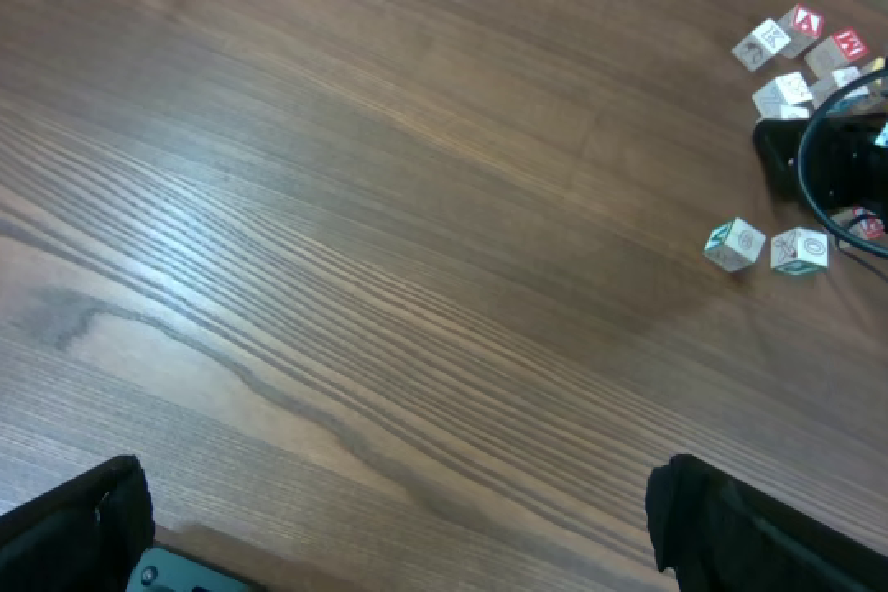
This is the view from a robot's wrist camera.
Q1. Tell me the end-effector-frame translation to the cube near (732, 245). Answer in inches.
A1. 10.5in right / 3.2in down / 13.4in forward.

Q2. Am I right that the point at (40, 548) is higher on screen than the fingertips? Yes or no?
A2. No.

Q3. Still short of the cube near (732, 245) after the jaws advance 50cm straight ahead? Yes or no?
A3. No.

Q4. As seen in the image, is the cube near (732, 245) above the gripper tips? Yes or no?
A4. Yes.

